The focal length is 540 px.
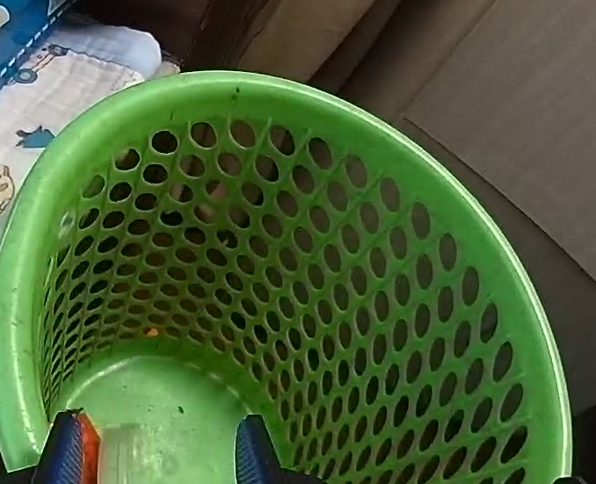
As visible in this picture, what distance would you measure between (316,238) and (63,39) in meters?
0.193

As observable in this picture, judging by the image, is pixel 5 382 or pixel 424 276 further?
pixel 424 276

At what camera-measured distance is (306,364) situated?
39.2cm

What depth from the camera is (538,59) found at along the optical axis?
1.625 ft

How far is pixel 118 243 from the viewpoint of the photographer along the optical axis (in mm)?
274

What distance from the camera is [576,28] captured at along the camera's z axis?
0.460 meters

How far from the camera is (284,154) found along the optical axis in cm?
29.2

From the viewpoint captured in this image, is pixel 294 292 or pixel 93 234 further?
pixel 294 292

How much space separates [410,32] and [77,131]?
573 mm

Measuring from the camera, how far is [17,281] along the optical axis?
141mm

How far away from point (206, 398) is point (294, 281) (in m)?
0.133

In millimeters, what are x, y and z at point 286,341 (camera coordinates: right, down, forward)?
(-8, 72, 394)

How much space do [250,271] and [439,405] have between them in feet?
0.492

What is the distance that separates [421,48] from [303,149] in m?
0.383

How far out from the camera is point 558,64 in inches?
19.36

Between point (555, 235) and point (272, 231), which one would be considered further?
point (555, 235)

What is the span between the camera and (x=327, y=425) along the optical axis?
378mm

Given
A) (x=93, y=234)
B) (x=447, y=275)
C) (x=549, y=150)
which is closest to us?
(x=93, y=234)

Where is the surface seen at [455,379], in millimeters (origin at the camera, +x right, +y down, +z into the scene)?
(96, 77, 303)

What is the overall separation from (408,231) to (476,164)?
32.9 centimetres

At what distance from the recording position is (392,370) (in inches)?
13.44

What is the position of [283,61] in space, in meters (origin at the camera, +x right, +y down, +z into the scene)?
(-0.010, -0.227, 0.664)

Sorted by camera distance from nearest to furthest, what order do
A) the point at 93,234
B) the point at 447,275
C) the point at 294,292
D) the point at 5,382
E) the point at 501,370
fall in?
the point at 5,382
the point at 93,234
the point at 501,370
the point at 447,275
the point at 294,292
